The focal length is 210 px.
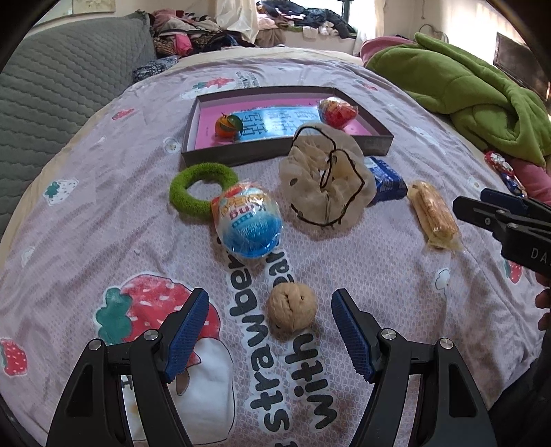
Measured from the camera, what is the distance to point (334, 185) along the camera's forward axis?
17.9 cm

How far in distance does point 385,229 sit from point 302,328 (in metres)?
0.12

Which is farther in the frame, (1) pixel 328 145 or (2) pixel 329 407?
(1) pixel 328 145

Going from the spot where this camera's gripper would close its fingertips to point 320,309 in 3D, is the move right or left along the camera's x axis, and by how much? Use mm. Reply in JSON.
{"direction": "right", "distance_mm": 34}

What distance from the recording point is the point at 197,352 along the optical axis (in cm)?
12.7

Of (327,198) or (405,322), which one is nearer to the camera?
(405,322)

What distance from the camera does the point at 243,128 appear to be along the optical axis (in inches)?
12.02

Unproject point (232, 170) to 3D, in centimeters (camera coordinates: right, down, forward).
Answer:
(-4.4, -7.2, 22.5)

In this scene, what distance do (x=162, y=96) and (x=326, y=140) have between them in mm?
516

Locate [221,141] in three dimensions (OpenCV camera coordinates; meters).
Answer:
(-0.074, -0.139, 0.284)

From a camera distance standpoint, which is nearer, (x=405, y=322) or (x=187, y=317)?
(x=187, y=317)

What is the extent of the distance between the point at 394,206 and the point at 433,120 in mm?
431

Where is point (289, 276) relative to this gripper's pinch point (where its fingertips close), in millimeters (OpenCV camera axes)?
(13, -4, 27)

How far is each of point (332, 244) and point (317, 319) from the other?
0.06 meters

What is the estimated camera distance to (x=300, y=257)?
0.17 m

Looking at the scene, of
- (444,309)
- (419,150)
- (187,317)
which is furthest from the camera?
(419,150)

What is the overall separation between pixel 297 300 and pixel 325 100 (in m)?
0.31

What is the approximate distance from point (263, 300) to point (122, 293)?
0.12 metres

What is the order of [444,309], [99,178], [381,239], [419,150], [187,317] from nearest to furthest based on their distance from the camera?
[187,317], [444,309], [381,239], [99,178], [419,150]

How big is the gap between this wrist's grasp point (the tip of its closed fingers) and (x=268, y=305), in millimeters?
11

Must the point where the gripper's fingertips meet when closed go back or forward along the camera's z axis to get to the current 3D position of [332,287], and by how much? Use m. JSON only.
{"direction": "forward", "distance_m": 0.020}

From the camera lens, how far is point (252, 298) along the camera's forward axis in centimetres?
15.2

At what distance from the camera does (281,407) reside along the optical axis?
4.12 inches

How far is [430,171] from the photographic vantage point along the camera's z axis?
24.7 centimetres

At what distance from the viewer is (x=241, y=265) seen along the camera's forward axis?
17.1cm

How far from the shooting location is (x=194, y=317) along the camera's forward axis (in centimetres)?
9.4

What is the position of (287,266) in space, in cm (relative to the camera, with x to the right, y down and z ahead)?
(1.2, 2.4, 16.6)
